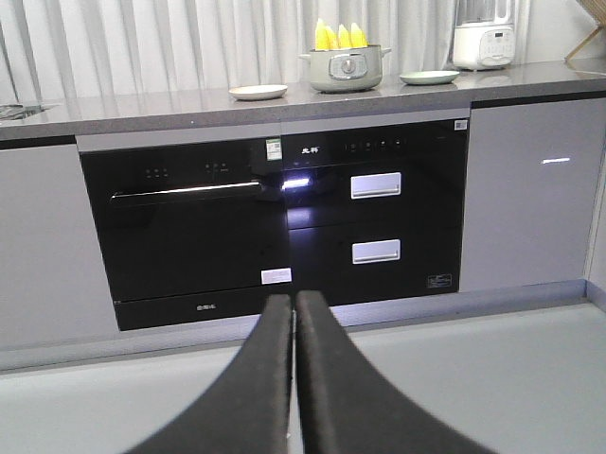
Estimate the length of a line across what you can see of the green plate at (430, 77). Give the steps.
True span ≈ 17.2 cm
Opposite edges: (401, 79), (455, 77)
Apparent span = √((455 - 401)² + (79 - 77)²) = 54 px
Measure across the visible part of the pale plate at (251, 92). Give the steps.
True span ≈ 17.7 cm
Opposite edges: (230, 94), (286, 91)
Apparent span = √((286 - 230)² + (94 - 91)²) = 56 px
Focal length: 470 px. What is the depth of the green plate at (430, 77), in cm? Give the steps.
Distance from the camera = focal length · true span / apparent span = 470 · 17.2 / 54 = 149.7 cm
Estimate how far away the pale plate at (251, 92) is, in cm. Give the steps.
Distance from the camera = focal length · true span / apparent span = 470 · 17.7 / 56 = 148.6 cm
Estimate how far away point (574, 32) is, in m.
2.007
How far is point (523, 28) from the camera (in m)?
1.967
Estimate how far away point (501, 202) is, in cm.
156.7
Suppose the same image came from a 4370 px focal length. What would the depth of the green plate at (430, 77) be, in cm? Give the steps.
Distance from the camera = focal length · true span / apparent span = 4370 · 17.2 / 54 = 1391.9 cm
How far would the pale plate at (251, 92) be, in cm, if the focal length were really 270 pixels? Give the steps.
Distance from the camera = focal length · true span / apparent span = 270 · 17.7 / 56 = 85.3 cm
